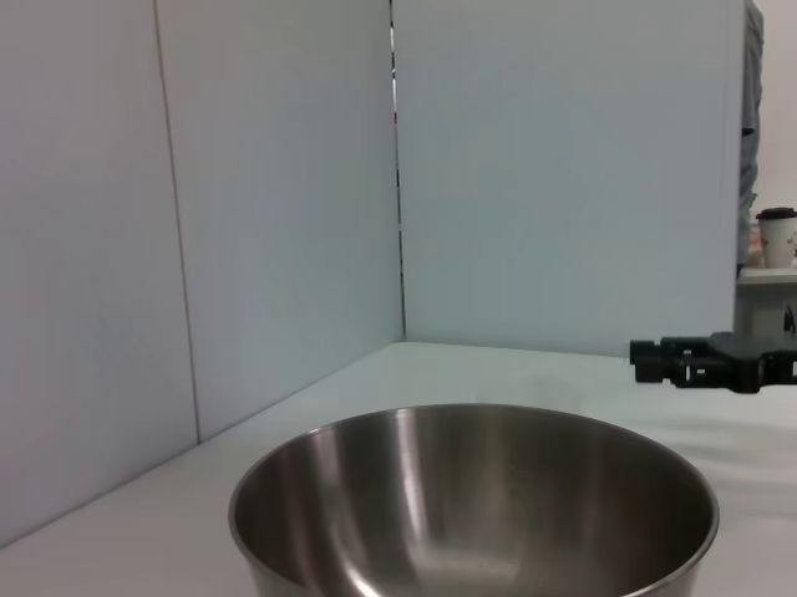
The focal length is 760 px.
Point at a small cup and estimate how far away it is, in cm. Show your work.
Position in the image: (775, 238)
Endpoints: (776, 208), (776, 268)
Size in the image = 268 − 208 = 60 px
Actual size ≈ 12.9 cm
Depth = focal length × actual size / size in the image = 760 × 12.9 / 60 = 163.4 cm
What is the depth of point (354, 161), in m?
0.868
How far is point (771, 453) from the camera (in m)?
0.584
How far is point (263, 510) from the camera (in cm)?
37.0
